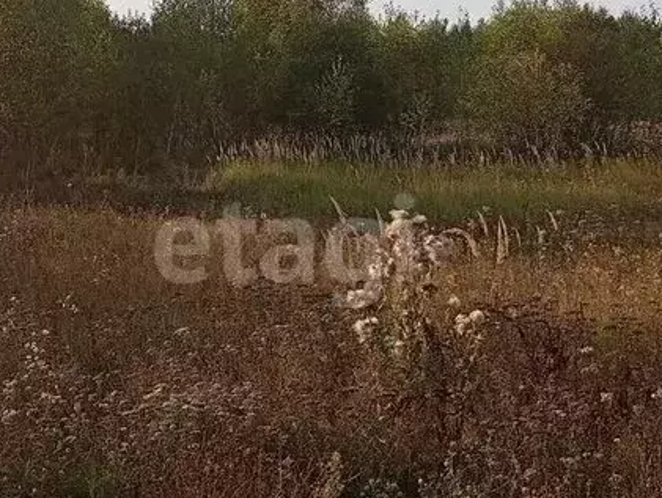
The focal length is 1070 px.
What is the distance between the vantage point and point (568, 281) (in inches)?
341

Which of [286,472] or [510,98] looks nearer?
[286,472]

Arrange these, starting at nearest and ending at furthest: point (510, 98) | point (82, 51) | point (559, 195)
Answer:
point (559, 195)
point (82, 51)
point (510, 98)

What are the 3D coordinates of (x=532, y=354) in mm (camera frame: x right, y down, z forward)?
(1121, 590, 6036)

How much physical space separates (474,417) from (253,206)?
42.4 feet

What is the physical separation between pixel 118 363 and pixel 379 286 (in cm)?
167

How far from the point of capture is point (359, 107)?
3232cm

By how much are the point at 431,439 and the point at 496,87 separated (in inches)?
947

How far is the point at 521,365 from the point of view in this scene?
6.03 meters

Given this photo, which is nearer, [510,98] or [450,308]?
[450,308]

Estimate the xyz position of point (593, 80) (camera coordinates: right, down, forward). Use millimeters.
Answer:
(7610, -4888, 31471)

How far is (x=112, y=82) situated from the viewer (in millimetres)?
27001

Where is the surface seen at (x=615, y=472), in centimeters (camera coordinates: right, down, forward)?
(128, 101, 489)

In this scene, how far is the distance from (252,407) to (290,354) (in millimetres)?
981

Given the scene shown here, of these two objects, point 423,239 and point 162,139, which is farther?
point 162,139

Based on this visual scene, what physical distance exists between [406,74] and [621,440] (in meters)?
29.3

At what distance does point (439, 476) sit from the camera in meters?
4.85

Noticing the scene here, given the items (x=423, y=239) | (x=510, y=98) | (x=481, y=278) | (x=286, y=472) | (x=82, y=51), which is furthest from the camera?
(x=510, y=98)

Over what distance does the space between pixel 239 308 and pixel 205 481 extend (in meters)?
3.54

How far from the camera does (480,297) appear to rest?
7.42 meters

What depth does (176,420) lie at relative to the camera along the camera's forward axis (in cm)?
517

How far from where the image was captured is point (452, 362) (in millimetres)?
5840

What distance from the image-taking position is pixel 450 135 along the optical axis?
103 ft
